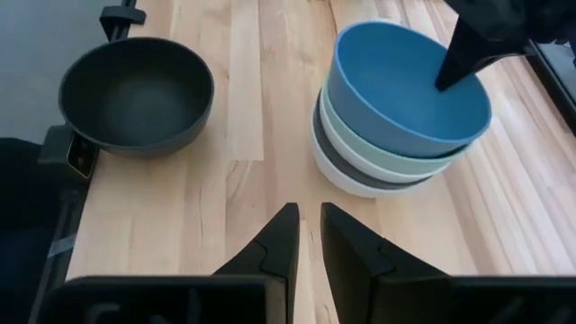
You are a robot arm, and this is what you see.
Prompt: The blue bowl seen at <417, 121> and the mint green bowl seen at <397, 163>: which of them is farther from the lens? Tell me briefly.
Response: The blue bowl, I'd say.

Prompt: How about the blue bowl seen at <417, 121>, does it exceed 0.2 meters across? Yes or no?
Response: no

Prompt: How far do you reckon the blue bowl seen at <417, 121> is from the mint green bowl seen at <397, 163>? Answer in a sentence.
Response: It comes to 0.100 meters.

